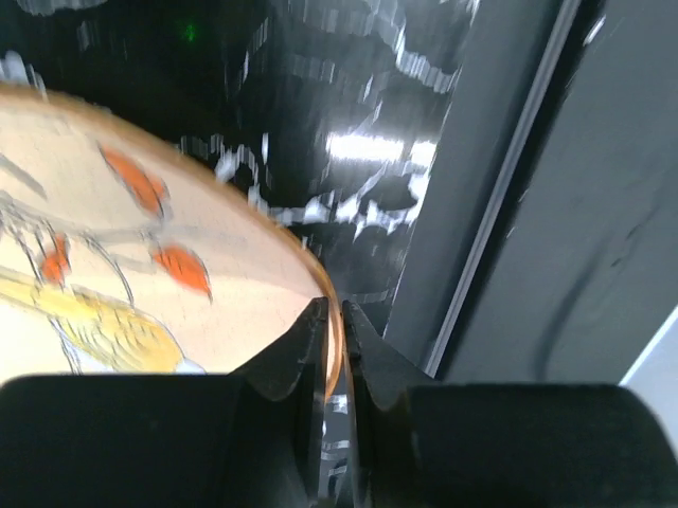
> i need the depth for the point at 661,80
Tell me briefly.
Relative to the camera, the point at 661,80 sits at a depth of 6.1 inches.
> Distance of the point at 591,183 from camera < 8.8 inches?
yes
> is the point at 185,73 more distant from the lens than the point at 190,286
no
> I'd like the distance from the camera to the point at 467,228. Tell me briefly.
The distance between the lens and the point at 467,228 is 7.2 inches.
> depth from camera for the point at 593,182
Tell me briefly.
In camera coordinates, the point at 593,182 has a depth of 6.9 inches.
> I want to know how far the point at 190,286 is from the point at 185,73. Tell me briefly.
The straight-line distance between the point at 190,286 and the point at 185,73 is 3.0 inches.
